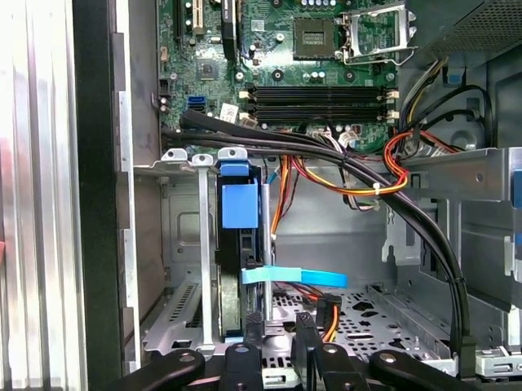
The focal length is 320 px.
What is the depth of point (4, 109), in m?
0.334
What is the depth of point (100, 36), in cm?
16.9
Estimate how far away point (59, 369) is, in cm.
34.9
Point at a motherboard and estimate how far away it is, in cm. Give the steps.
Location: (250, 63)
Edges: (159, 76), (395, 76)
Apparent span = 395 − 159 = 236 px
Real span ≈ 24.4 cm
Depth = focal length × real span ÷ apparent span = 320 × 24.4 ÷ 236 = 33.1 cm
